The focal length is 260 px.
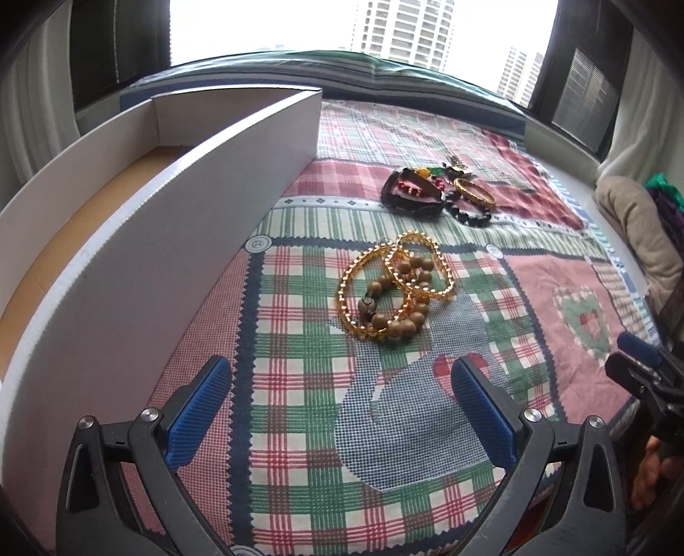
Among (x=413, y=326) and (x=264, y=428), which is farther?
(x=413, y=326)

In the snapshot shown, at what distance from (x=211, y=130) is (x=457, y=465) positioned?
47.3 centimetres

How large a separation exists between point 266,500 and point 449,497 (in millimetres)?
106

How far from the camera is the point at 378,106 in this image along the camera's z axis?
51.8cm

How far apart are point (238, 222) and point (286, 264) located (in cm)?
5.2

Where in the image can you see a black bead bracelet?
[470,216]

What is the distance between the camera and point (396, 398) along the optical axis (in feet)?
0.493

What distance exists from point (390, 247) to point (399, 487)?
0.191 m

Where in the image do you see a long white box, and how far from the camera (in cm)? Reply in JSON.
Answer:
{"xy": [180, 223], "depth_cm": 12.7}

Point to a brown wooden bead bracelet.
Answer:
[406,327]

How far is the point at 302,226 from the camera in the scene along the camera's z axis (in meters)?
0.238

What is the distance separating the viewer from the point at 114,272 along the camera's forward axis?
8.7 cm

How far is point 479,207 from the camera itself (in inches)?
12.25

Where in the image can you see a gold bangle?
(475, 193)

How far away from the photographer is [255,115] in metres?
0.174

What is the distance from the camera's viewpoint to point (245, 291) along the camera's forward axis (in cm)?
18.7

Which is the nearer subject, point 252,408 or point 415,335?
point 252,408

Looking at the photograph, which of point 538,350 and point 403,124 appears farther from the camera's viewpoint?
point 403,124

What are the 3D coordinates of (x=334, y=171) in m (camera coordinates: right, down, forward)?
(-0.007, -0.139, 0.309)

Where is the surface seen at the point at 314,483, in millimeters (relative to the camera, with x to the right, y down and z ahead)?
(-14, 108, 112)

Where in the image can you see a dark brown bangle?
[411, 195]

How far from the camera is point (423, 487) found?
114mm
